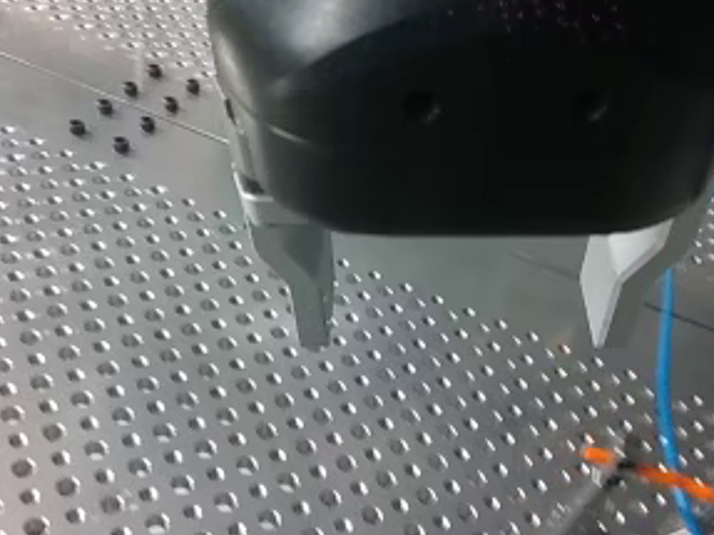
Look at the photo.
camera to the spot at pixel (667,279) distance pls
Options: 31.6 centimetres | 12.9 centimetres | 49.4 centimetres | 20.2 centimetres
49.4 centimetres

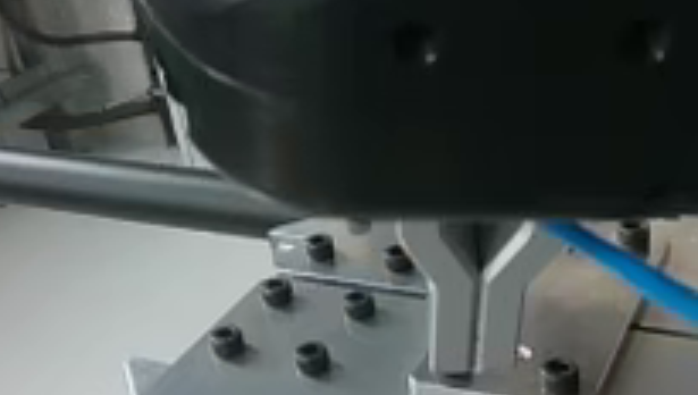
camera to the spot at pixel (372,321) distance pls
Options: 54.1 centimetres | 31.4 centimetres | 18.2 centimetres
31.4 centimetres

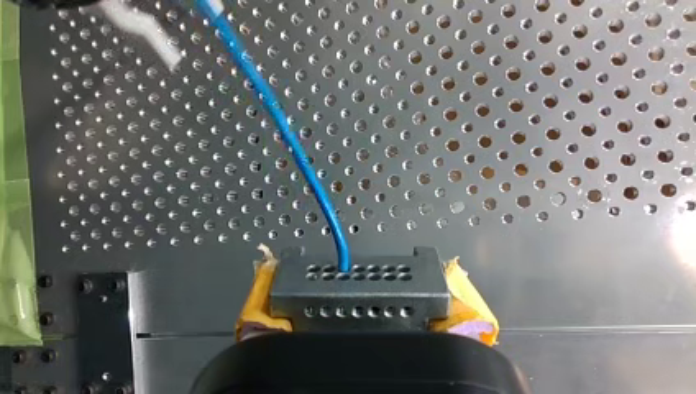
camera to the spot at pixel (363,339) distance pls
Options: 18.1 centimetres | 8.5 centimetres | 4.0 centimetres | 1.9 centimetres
8.5 centimetres

